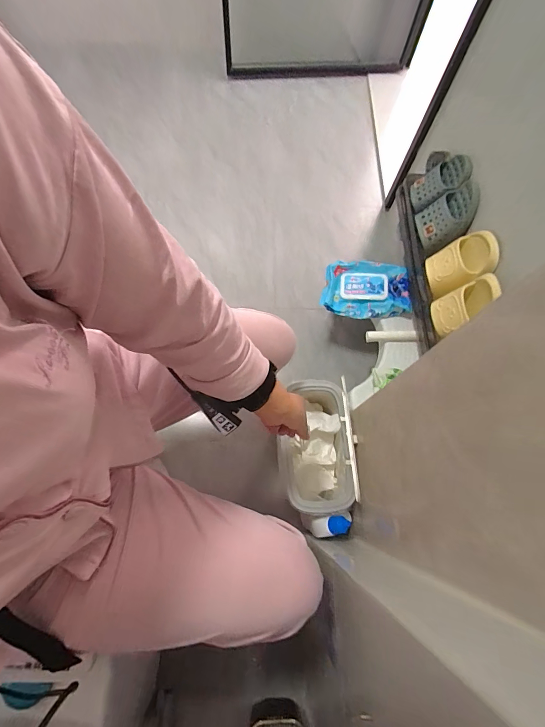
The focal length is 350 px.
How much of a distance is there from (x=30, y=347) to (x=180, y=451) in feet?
2.456

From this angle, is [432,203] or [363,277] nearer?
[432,203]

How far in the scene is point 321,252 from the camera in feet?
3.705

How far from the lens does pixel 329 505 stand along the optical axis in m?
0.655

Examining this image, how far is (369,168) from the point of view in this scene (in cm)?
122.5

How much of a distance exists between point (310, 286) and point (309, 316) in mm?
103

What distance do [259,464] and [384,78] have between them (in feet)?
5.312

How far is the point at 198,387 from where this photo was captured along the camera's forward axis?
1.355 ft

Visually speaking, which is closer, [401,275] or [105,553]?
[105,553]

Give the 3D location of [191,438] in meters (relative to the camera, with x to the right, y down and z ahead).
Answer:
(-0.213, 0.196, 0.910)

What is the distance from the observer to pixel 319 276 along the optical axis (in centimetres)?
108.3

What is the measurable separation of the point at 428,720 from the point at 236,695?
37.8cm

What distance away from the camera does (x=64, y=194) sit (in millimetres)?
172

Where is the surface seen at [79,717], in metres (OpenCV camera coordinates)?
(-0.231, 0.422, 0.415)

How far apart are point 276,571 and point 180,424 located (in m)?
0.631

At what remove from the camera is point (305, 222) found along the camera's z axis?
117.8cm

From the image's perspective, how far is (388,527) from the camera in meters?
0.626

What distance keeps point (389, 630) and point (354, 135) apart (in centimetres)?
148.1

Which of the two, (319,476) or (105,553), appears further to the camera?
(319,476)

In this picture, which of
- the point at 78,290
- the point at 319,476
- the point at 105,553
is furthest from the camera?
the point at 319,476

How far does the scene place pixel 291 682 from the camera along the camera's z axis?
0.724 metres

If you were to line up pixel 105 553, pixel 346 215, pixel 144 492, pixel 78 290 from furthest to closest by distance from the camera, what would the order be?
pixel 346 215, pixel 144 492, pixel 105 553, pixel 78 290

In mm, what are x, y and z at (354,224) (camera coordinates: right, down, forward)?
(280, -475, 1184)
